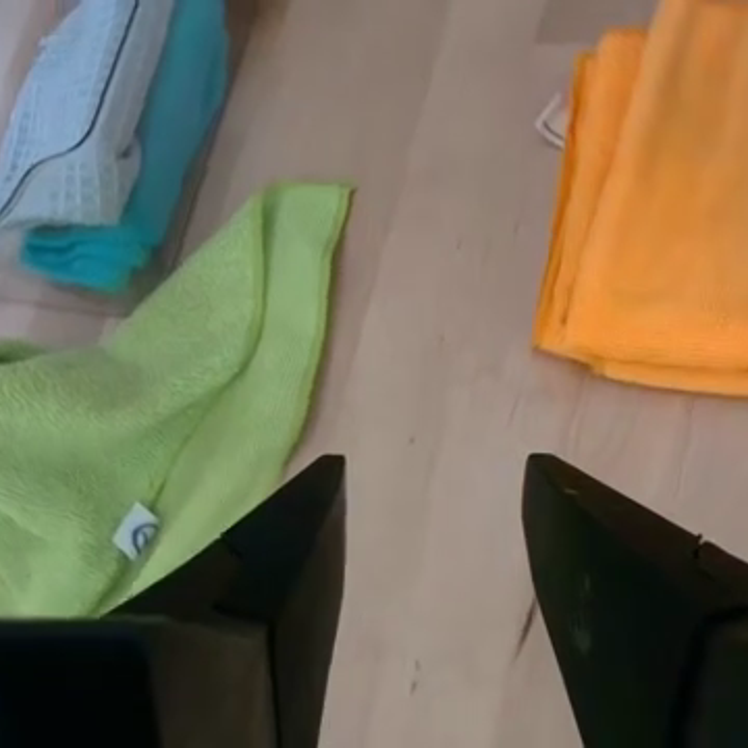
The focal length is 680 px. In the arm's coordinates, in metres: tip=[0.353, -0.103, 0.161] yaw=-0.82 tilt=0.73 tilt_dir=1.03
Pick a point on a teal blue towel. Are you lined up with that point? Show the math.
Teal blue towel: at (90, 256)
Spot straight below the gripper: (505, 570)
Offset right in the image ≈ -0.184 m
Offset up in the image ≈ 0.147 m
Image right, in the arm's axes = (cos(yaw), sin(yaw)) = (cos(-0.82), sin(-0.82)) = (0.682, -0.731)
Image up, in the arm's axes = (-sin(yaw), cos(yaw)) = (0.731, 0.682)
Move = offset right · image right + offset up · image up = -0.184 · (0.682, -0.731) + 0.147 · (0.731, 0.682) = (-0.018, 0.235) m
Target = tip + move = (0.353, -0.103) + (-0.018, 0.235) = (0.335, 0.132) m
Distance to move = √((-0.018)² + 0.235²) = 0.236 m
Lined up (within 0.02 m)? 0.236 ≥ 0.02, so no
